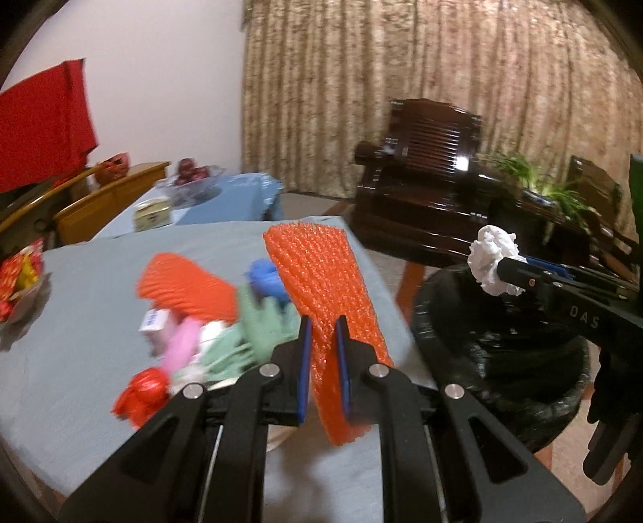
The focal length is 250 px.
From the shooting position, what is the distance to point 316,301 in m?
0.132

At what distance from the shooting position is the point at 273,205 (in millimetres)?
1103

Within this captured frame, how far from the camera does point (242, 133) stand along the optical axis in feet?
7.473

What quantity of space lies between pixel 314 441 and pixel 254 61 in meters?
2.847

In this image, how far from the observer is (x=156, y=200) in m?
0.576

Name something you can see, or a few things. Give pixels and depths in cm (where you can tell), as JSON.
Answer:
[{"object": "fruit bowl", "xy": [195, 185], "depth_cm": 68.0}, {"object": "red bag", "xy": [141, 392], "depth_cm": 17.0}, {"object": "paper wad", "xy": [492, 258], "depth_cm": 15.4}, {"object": "grey-blue tablecloth", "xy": [80, 354]}, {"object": "long orange foam net", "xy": [318, 274]}, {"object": "dark wooden armchair", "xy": [426, 169], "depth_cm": 158.5}]

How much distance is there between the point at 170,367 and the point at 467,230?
1363 millimetres

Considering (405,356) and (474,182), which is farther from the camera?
(474,182)

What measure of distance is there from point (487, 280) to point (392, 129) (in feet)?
5.811

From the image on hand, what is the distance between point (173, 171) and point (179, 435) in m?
2.172

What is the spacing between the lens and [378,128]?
1.799 metres

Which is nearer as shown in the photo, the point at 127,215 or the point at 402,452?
the point at 402,452

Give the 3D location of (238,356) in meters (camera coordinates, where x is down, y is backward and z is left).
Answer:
(0.100, -0.244, 0.093)

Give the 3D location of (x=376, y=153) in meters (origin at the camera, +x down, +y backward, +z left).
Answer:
(-0.590, -1.207, -0.278)

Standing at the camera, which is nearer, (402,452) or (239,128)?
(402,452)

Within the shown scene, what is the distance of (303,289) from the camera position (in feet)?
0.441

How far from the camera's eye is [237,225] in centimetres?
57.4

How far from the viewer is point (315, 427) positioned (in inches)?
8.26
